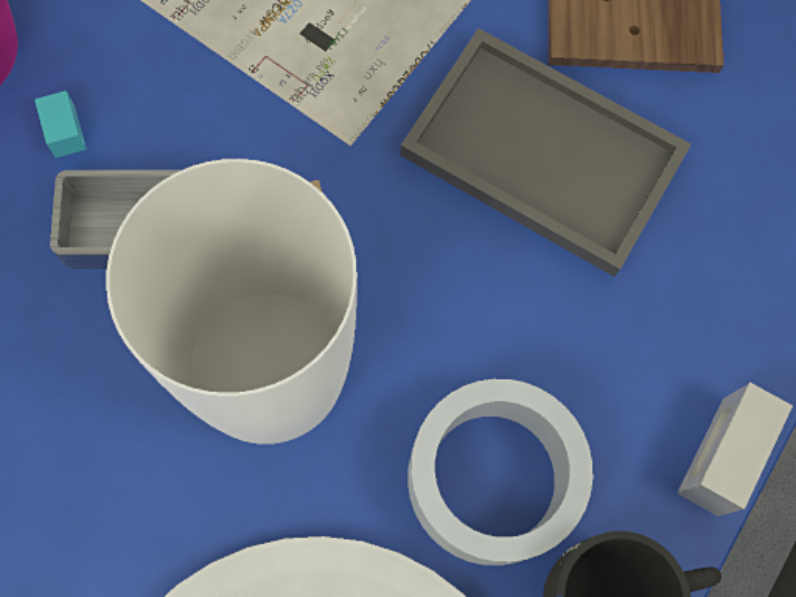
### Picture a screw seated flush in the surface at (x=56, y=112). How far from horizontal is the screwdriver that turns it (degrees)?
90°

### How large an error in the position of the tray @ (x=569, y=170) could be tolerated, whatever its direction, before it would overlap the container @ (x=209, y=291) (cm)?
11.6cm

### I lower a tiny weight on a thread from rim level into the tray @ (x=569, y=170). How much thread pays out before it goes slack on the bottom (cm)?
0.9cm

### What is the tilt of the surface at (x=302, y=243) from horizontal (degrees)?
88°

